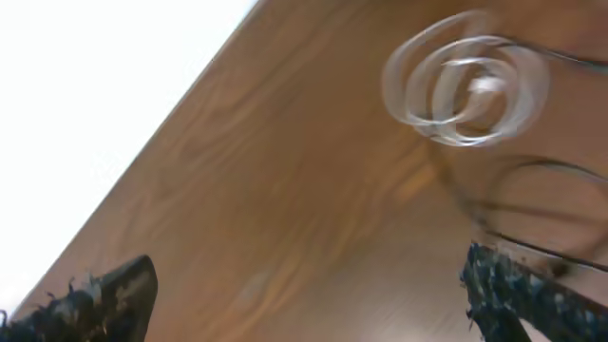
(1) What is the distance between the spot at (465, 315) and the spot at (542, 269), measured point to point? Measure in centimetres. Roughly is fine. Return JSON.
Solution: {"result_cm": 9}
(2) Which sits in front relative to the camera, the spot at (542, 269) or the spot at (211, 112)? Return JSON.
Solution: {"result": "spot at (542, 269)"}
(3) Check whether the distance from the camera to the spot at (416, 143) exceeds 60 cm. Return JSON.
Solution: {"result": false}
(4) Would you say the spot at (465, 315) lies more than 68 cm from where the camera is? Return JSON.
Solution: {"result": false}
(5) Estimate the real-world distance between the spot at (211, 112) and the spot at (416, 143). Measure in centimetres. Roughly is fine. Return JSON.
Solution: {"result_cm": 31}
